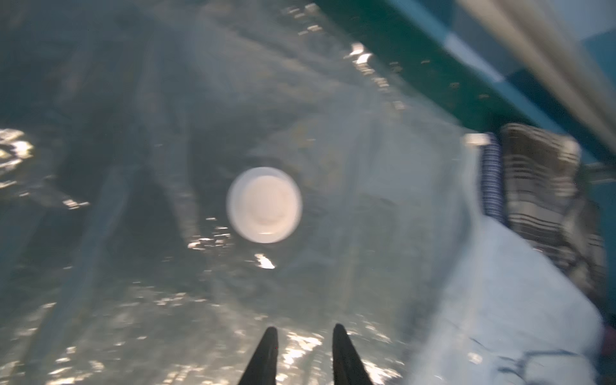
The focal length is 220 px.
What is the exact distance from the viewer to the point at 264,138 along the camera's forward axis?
16.6 centimetres

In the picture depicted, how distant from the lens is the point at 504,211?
0.267 meters

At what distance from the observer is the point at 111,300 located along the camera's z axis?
0.124m

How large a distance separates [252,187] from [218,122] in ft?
0.161

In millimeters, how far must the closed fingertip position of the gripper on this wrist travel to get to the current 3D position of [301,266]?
76

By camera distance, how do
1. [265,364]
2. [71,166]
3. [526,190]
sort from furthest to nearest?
[526,190], [71,166], [265,364]

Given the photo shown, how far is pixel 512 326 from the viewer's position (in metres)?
0.224

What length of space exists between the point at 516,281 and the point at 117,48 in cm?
39.5

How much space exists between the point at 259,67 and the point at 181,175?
0.318ft

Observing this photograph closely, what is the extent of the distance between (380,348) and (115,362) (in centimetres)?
19.9

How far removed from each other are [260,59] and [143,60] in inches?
3.05

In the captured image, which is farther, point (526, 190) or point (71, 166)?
point (526, 190)

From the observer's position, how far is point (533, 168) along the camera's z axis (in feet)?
0.908

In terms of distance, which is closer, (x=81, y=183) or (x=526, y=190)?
(x=81, y=183)

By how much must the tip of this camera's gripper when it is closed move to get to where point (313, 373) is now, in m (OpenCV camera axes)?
(0.006, 0.082, 0.076)

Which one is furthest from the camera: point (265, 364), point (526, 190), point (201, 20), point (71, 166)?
point (526, 190)

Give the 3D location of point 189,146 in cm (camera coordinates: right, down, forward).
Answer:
(-7.8, -3.1, 14.5)

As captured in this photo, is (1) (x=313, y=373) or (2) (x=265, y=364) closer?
(2) (x=265, y=364)

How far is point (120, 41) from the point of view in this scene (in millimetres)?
133

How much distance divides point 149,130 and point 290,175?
0.096 m

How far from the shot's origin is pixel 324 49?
0.642 ft

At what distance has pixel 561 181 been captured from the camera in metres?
0.315

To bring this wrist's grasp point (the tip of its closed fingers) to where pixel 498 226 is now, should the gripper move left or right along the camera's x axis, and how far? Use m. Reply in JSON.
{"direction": "right", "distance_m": 0.214}

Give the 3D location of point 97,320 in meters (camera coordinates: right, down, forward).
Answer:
(-0.118, 0.066, 0.121)

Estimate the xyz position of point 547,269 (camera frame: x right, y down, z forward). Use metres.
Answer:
(0.267, 0.077, 0.237)

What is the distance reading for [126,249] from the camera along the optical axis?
12.8 cm

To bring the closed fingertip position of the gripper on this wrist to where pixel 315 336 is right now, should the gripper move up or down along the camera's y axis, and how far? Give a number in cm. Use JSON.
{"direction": "down", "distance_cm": 5.6}
